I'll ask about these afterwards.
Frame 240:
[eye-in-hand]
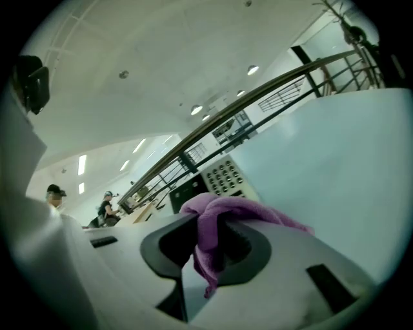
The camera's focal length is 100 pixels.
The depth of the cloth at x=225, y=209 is 93 mm.
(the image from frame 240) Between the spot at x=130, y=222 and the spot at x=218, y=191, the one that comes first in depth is the spot at x=218, y=191.
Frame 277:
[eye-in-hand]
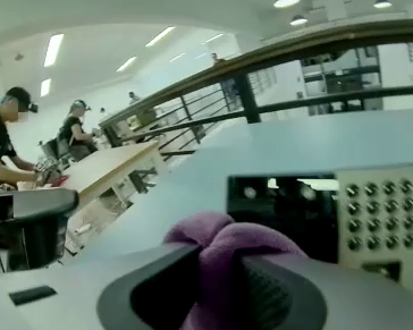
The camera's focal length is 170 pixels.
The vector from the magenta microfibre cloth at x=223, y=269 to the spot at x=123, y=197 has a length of 2156 mm.
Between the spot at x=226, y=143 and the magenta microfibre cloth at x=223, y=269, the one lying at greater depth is the spot at x=226, y=143.
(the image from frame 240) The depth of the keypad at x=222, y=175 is 163 mm.
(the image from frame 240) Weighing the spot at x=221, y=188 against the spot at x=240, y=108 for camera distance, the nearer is the spot at x=221, y=188.
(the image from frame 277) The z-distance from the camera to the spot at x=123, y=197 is 1966 mm.
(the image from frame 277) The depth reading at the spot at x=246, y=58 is 590 mm.
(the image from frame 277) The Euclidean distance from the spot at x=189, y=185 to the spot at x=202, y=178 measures 37 mm.
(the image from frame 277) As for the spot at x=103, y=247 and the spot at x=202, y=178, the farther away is the spot at x=202, y=178.
